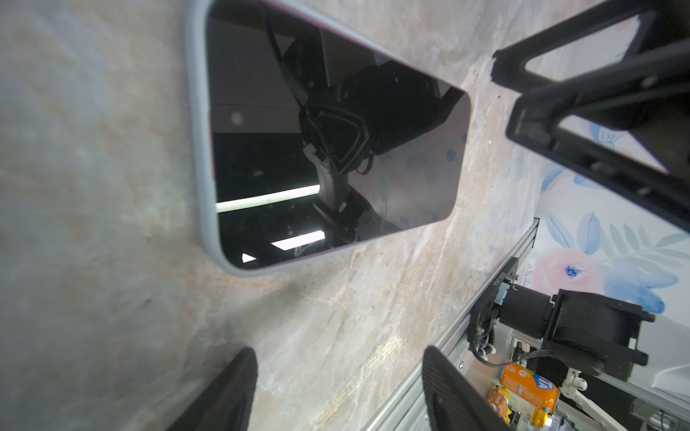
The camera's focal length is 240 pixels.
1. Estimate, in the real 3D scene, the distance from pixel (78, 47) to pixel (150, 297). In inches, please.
2.3 in
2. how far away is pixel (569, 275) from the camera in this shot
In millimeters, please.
559 mm
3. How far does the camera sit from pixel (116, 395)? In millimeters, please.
68 mm
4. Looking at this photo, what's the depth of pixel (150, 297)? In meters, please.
0.069 m
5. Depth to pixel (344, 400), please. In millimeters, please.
152 mm
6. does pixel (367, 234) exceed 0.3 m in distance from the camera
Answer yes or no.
No
